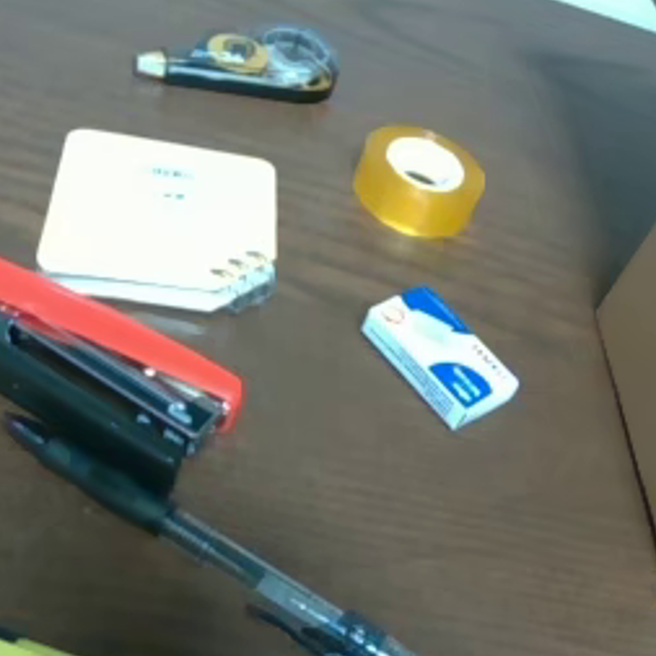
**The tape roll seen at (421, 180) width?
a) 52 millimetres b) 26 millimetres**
a) 52 millimetres

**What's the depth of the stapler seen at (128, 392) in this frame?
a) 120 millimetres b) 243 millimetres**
b) 243 millimetres

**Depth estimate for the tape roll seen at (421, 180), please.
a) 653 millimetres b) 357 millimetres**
b) 357 millimetres

